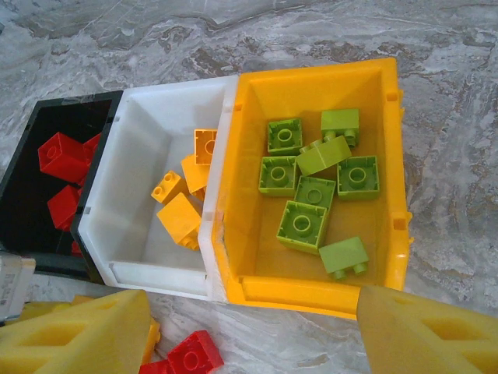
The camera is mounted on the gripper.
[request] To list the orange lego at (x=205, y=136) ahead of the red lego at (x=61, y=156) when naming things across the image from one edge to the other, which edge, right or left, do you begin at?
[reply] Right
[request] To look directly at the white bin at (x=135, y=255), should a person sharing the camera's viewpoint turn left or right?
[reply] Left
